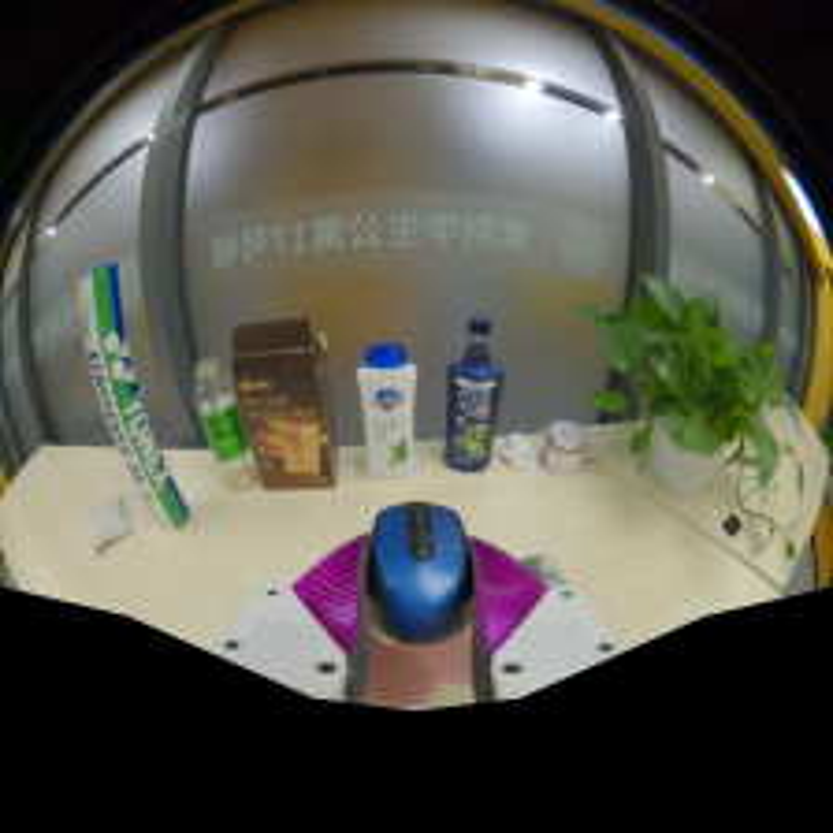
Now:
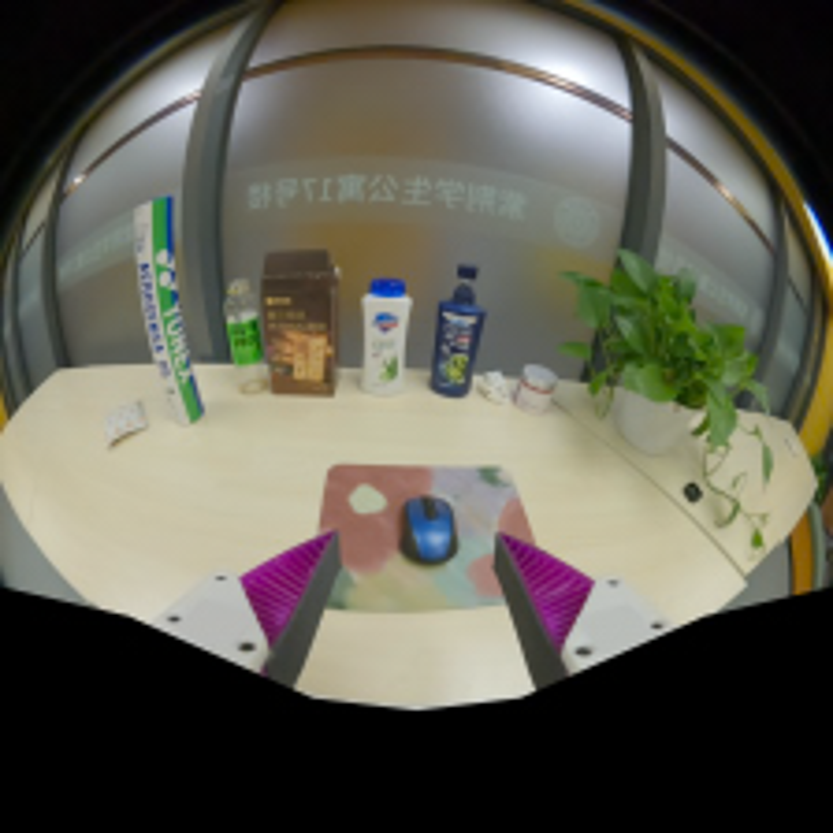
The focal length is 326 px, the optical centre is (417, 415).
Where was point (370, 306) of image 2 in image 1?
[367, 382]
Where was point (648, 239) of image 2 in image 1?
[659, 257]
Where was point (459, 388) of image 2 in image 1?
[479, 462]
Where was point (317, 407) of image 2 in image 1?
[318, 501]
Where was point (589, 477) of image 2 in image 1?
[635, 542]
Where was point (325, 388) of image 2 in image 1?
[324, 480]
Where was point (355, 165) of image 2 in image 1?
[329, 205]
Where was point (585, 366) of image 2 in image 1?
[607, 409]
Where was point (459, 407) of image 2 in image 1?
[480, 481]
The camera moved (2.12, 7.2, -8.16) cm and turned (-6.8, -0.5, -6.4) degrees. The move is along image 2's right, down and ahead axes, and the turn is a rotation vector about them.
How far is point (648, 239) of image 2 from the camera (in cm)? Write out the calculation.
In image 1: (659, 257)
Lens distortion: too large to triangulate
Estimated depth ≈ 49.5 cm
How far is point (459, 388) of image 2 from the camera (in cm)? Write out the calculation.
In image 1: (479, 462)
Lens distortion: small
Corrected for the turn = (479, 462) rotated by (6.8, 0.5, 6.4) degrees = (478, 430)
Parallax in y = 430 − 388 = 42 px
Pixels from centre = 430 − 415 = 15 px
Depth = (focal length × move down − pixels from centre × move ahead) / parallax = (326 × 7.2 − 15 × (-8.16)) / 42 = (2347.2 − (-122.4)) / 42 = 2469.6 / 42 = 58.8 cm
